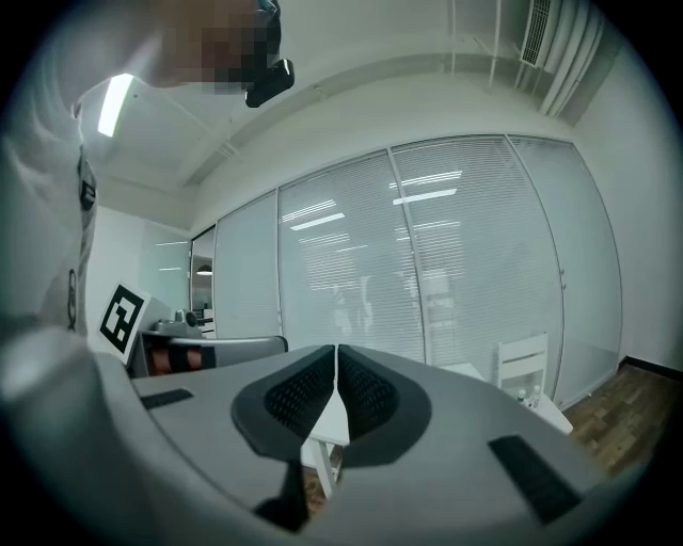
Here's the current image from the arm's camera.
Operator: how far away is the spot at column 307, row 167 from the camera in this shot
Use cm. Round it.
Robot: 136 centimetres
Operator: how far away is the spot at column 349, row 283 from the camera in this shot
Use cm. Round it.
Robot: 112 centimetres
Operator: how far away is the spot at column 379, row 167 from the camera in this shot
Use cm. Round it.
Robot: 114 centimetres
